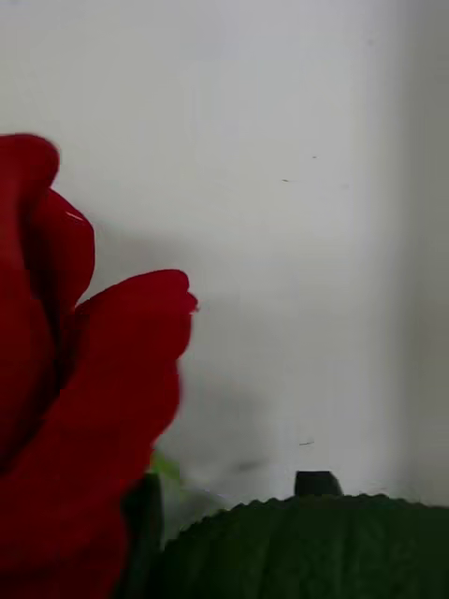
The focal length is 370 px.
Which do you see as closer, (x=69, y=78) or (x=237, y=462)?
(x=69, y=78)

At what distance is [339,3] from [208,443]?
0.398 feet

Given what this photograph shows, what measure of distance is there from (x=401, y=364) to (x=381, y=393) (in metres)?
0.012

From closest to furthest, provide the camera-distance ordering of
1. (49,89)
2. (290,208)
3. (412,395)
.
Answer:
1. (49,89)
2. (290,208)
3. (412,395)

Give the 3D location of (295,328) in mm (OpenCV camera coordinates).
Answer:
(22, 8, 106)

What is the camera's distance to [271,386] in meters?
0.108

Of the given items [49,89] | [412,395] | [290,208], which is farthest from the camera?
[412,395]

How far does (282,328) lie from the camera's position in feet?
0.345

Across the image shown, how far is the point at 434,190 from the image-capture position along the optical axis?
109 mm

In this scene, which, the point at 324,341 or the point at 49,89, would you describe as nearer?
the point at 49,89

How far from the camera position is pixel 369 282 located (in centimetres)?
11.0

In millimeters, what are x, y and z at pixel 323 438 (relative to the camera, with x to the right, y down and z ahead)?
(33, 44, 117)

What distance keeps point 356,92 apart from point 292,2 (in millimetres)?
27

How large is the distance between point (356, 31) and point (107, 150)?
0.071 metres

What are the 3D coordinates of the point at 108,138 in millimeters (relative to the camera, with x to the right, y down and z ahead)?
(-26, -37, 84)

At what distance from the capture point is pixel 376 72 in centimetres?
9.8

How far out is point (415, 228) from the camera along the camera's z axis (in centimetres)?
11.0

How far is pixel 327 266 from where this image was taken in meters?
0.105

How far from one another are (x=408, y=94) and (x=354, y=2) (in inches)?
1.08

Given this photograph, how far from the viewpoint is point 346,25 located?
9.3 centimetres

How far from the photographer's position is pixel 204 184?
9.1 centimetres

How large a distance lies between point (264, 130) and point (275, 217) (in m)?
0.022

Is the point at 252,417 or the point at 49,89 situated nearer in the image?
the point at 49,89
